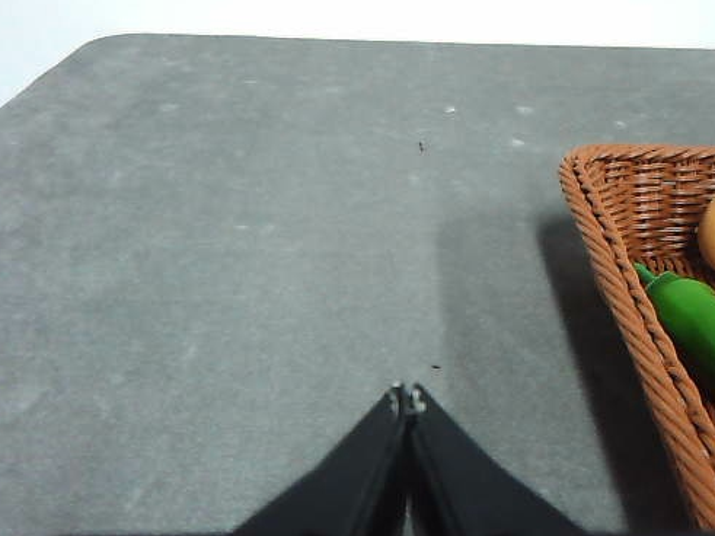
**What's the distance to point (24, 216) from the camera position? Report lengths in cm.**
41.4 cm

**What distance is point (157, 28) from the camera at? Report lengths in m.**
0.720 m

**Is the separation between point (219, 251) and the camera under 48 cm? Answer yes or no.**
Yes

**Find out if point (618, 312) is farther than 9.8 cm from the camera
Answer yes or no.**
Yes

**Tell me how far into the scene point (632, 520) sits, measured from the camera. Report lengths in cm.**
23.5 cm

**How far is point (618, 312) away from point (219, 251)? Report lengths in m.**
0.225 m

